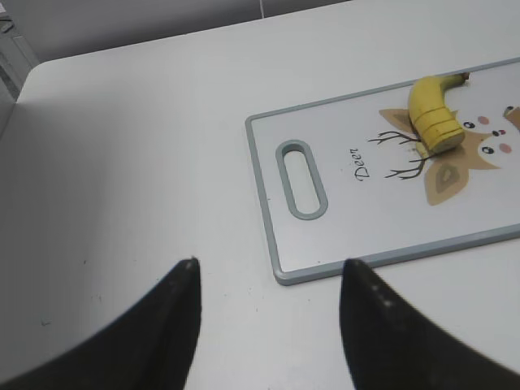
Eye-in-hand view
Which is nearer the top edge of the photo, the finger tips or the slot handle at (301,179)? the slot handle at (301,179)
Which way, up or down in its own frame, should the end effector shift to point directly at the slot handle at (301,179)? down
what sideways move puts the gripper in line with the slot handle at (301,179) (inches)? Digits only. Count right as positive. 1.4
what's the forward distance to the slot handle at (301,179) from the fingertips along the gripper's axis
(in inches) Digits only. 11.8
